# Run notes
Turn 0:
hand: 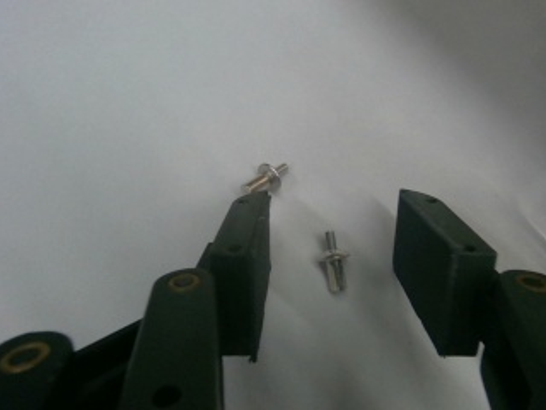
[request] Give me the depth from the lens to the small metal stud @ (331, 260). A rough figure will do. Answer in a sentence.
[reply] The small metal stud @ (331, 260) sits about 108 mm away.
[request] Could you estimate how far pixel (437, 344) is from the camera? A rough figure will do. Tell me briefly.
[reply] Roughly 72 mm from the viewpoint.
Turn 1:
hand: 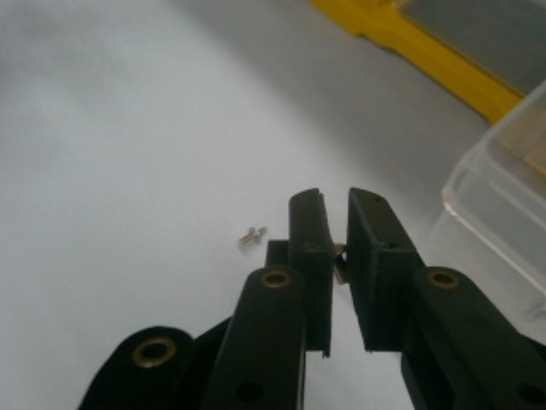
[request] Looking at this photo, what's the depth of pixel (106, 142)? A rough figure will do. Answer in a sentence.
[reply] The camera is 248 mm from pixel (106, 142).
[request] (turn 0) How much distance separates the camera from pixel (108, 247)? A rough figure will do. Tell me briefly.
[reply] 115 mm.
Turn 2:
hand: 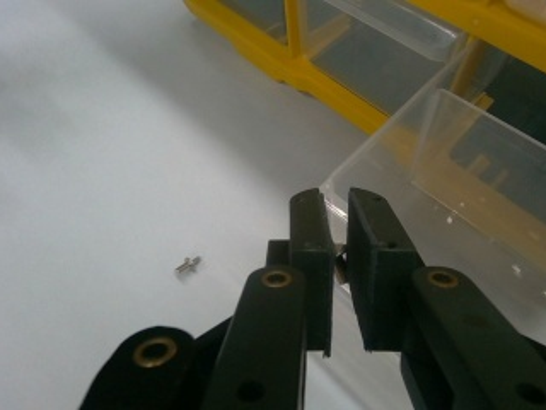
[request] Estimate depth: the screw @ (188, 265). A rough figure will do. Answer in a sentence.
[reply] The depth is 229 mm.
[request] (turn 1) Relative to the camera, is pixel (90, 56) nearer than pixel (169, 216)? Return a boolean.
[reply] False
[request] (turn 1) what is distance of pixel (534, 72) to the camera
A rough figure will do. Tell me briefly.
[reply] Looks like 173 mm.
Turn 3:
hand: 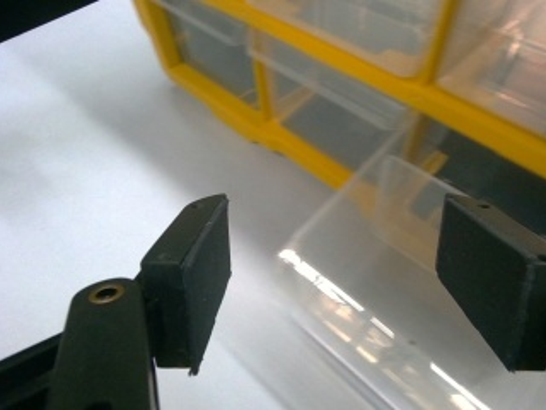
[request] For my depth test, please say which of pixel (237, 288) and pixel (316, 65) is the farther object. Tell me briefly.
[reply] Farther: pixel (237, 288)
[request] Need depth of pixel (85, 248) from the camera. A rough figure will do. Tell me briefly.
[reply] 276 mm or so.
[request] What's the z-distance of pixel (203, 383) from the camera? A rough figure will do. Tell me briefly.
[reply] Maybe 216 mm.
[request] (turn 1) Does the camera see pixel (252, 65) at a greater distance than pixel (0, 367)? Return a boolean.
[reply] True
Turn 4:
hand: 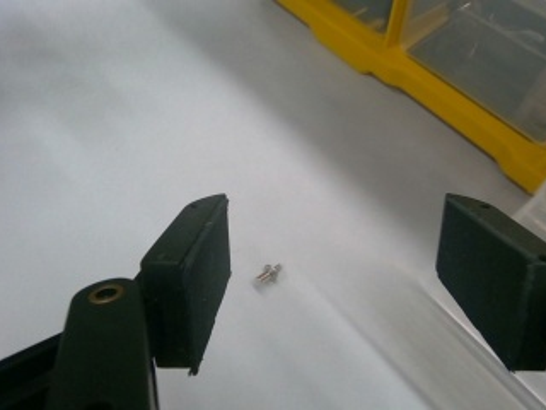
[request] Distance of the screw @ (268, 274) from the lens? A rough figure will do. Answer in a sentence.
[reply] Its depth is about 194 mm.
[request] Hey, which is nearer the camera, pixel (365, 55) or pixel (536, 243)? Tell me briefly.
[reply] Closer: pixel (536, 243)
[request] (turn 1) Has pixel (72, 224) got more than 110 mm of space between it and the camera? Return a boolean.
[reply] True
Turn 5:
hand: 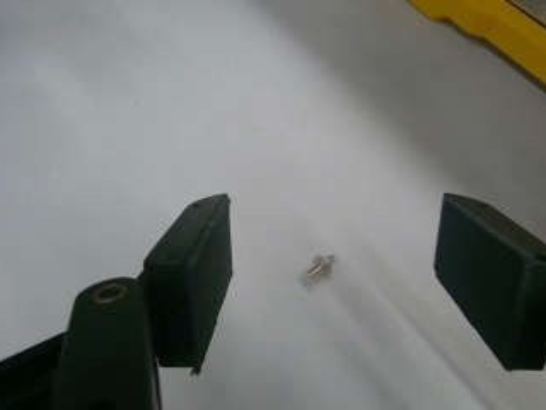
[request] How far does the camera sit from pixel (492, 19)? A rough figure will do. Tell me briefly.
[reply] 176 mm or so.
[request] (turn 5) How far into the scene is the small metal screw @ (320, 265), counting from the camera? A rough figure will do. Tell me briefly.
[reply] 155 mm or so.
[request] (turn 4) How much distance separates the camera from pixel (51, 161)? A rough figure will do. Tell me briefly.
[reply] Depth: 244 mm.
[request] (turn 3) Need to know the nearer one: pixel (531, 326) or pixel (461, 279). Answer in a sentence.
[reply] Pixel (531, 326) is nearer the lens.
